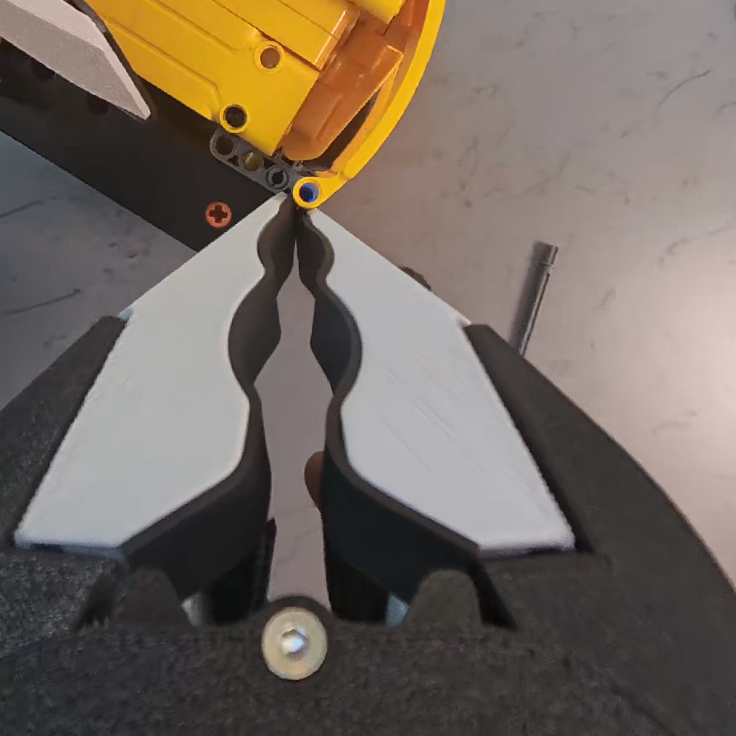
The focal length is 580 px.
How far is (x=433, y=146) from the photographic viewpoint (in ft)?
0.695

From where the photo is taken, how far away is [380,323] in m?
0.096

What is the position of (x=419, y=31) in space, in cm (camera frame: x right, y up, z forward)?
(1.1, 7.5, 11.9)

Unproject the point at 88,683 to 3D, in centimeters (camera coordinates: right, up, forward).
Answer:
(-2.4, -2.5, 5.2)

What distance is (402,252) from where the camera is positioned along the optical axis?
0.222 metres

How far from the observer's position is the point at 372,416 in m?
0.081

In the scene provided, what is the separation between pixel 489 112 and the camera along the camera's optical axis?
8.28 inches

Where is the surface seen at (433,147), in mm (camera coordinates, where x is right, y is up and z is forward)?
(24, 85, 212)

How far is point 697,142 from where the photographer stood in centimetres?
22.0

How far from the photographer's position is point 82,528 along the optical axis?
6.6 cm

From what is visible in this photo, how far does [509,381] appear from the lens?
8.9 centimetres

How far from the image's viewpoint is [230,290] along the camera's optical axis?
9.9cm
